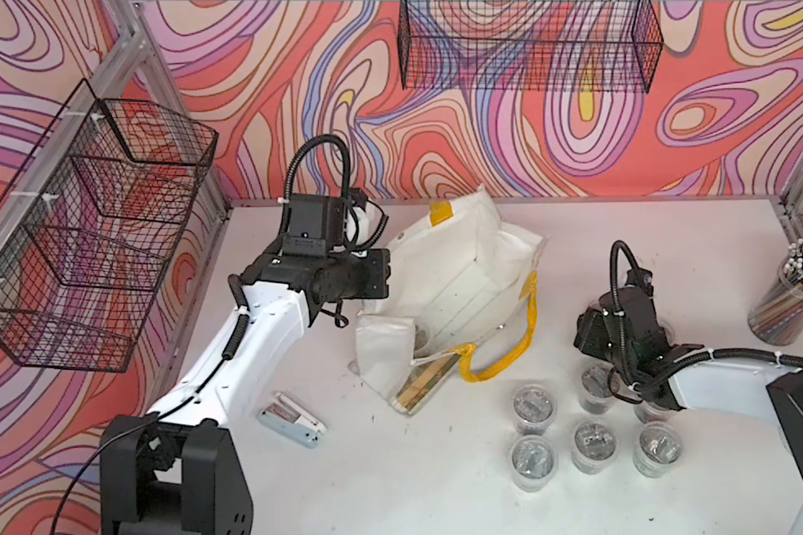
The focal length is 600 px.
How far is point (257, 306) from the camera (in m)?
0.568
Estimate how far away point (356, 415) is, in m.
0.932
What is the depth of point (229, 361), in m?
0.505
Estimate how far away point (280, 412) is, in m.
0.912
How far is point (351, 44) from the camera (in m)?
1.003
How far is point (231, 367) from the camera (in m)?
0.501
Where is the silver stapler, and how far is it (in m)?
(287, 419), 0.905 m
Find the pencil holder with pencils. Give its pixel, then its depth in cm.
(786, 309), 95.3 cm
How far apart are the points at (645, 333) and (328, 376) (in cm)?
51.3
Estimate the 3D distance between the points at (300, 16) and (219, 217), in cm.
48.3
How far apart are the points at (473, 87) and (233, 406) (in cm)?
75.2
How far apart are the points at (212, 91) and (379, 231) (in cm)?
52.9
